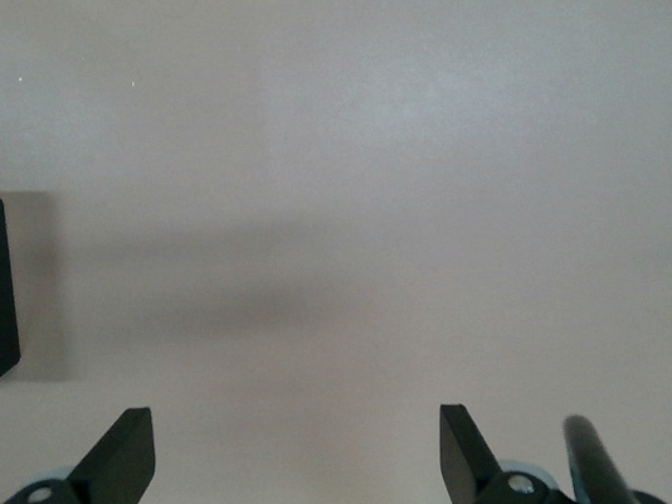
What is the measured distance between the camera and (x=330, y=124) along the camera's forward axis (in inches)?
22.53

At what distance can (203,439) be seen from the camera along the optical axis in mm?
654

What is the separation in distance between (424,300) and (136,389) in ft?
1.29

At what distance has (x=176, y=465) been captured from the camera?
663mm

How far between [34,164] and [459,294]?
0.55 meters

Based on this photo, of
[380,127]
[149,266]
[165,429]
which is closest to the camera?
[380,127]

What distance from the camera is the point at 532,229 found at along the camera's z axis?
0.59m

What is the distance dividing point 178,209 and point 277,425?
12.13 inches

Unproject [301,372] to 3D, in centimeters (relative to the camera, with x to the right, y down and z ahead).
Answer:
(-4.5, 15.5, 63.2)

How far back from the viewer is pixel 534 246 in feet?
1.95

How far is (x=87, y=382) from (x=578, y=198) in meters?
0.67

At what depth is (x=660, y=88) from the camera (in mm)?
555

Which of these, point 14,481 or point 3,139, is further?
point 14,481

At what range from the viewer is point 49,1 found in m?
0.55

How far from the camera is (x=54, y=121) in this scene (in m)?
0.58

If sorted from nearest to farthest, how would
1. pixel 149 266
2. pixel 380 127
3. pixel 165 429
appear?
pixel 380 127, pixel 149 266, pixel 165 429

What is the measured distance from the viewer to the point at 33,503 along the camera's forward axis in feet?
0.33

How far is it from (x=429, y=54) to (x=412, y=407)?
0.44m

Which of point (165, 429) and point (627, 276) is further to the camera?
point (165, 429)

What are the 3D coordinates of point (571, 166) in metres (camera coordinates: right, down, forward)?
(0.279, -0.101, 0.574)

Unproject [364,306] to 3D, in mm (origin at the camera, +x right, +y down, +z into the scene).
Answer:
(35, 68, 614)

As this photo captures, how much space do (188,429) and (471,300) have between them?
0.41 m
